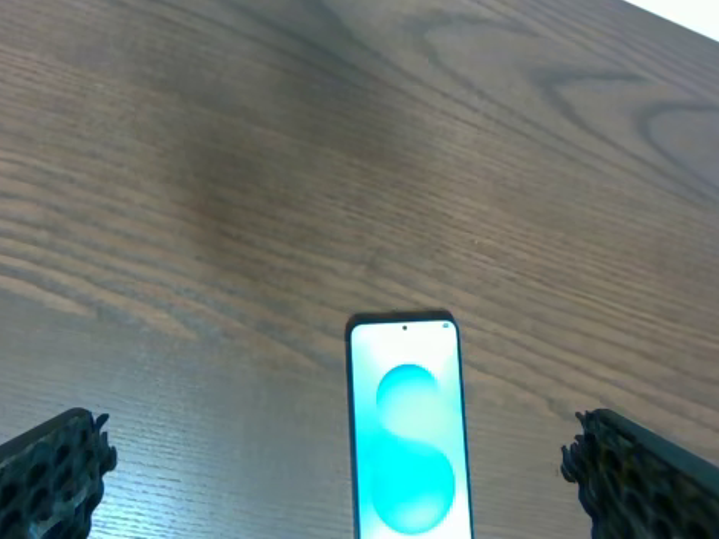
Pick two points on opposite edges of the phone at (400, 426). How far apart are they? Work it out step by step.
Physical size: about 7.3 cm
Edges: (351, 429), (464, 423)
Size in pixels = sqrt((464 - 351)^2 + (429 - 423)^2) = 113 px
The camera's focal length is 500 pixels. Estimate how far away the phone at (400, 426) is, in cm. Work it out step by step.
Distance = focal length * physical size / size in pixels = 500 * 7.3 / 113 = 32.3 cm
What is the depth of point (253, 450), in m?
0.293
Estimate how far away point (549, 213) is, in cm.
36.9
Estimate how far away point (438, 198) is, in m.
0.348
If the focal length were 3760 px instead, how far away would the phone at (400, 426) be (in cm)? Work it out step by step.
Distance = focal length * physical size / size in pixels = 3760 * 7.3 / 113 = 242.9 cm
